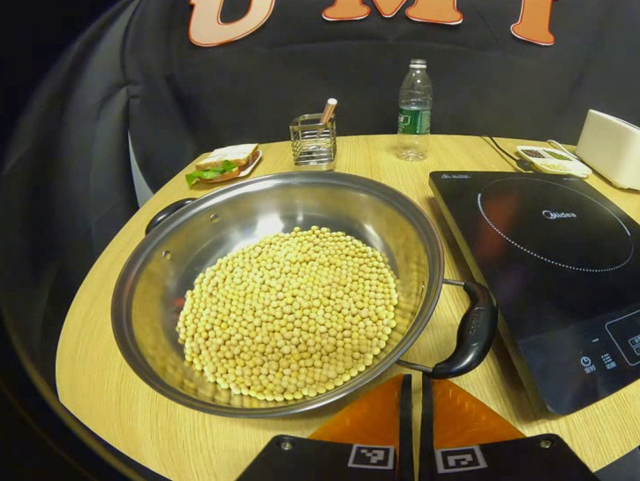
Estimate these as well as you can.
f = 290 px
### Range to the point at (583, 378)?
0.096 m.

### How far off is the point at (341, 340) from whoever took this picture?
0.199 m.

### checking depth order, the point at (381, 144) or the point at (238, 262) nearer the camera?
The point at (238, 262).

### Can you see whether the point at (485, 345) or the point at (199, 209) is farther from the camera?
The point at (199, 209).

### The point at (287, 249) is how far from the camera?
0.296 m.

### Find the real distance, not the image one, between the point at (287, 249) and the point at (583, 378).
0.289 m.

